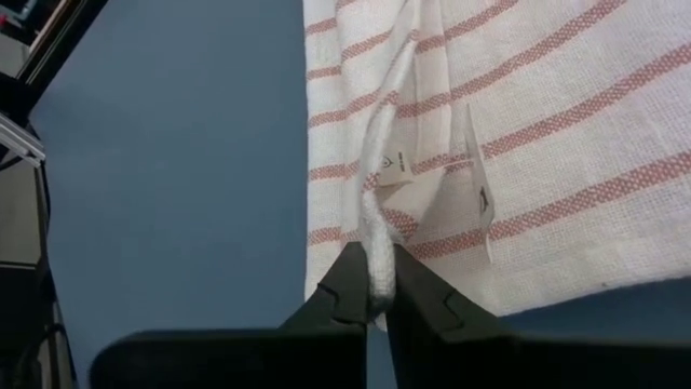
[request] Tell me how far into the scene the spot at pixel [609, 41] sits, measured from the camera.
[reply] 119 mm
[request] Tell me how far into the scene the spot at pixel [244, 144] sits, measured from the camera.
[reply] 220 mm
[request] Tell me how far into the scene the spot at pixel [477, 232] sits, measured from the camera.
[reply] 129 mm
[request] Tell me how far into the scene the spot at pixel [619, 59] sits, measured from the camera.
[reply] 116 mm
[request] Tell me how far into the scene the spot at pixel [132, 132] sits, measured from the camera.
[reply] 295 mm
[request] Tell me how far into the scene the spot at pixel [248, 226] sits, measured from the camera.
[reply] 199 mm
